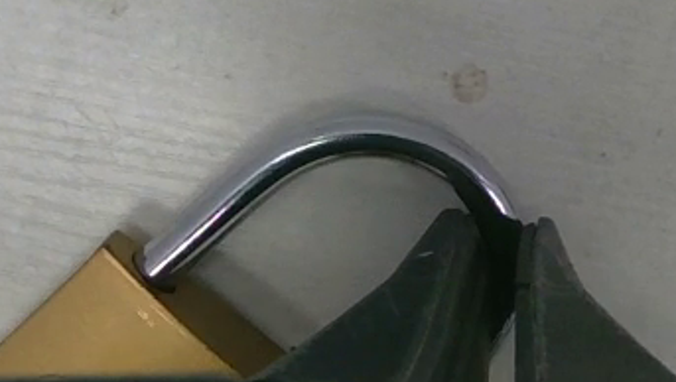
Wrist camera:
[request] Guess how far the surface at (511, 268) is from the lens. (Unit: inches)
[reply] Roughly 5.7 in.
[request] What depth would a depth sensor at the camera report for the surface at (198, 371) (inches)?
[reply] The camera is 5.8 in from the surface at (198, 371).
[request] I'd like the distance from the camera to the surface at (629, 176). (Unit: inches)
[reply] Looks like 5.8 in.
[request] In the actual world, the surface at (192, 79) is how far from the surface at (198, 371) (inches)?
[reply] It's about 1.9 in.
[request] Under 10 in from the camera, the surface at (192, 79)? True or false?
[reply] True
